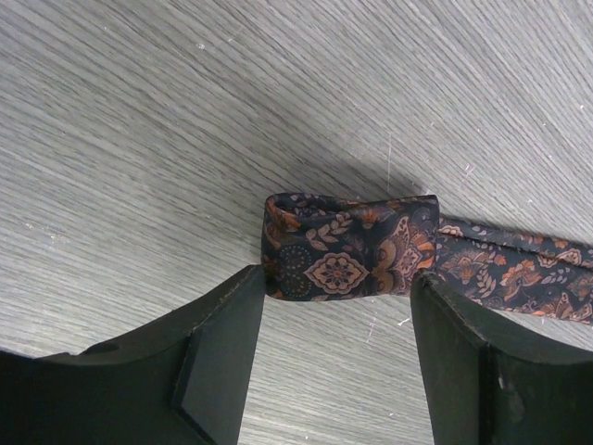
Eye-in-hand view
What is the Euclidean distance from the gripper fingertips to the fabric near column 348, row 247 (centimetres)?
1.2 cm
